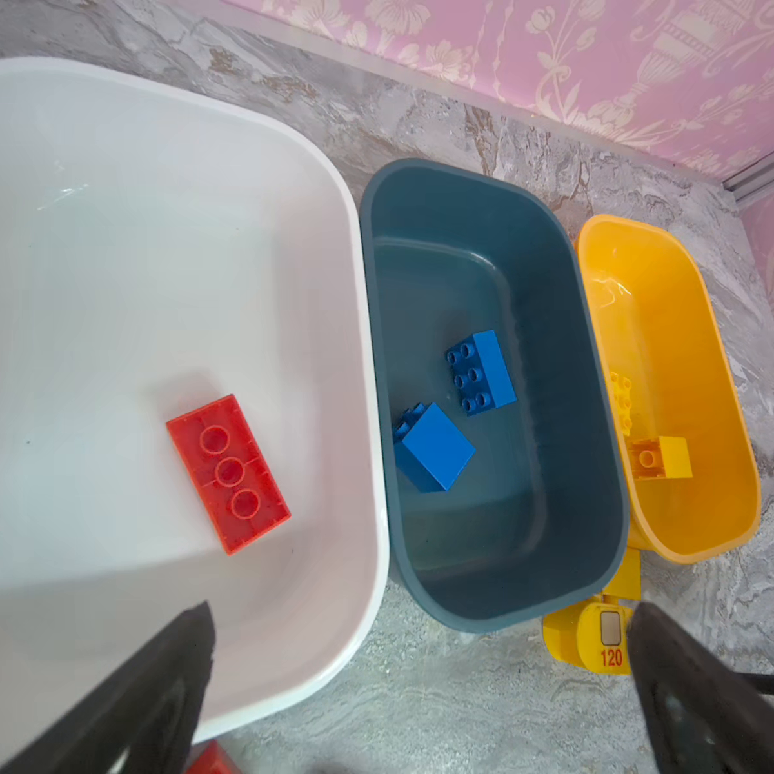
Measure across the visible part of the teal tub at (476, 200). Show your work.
True size ≈ 24.4 cm
Edge pixels: (477, 173), (518, 623)
Size in the image = √((518 − 477)² + (623 − 173)²) = 452 px
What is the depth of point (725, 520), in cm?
34.9
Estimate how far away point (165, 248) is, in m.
0.235
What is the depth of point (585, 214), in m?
0.442
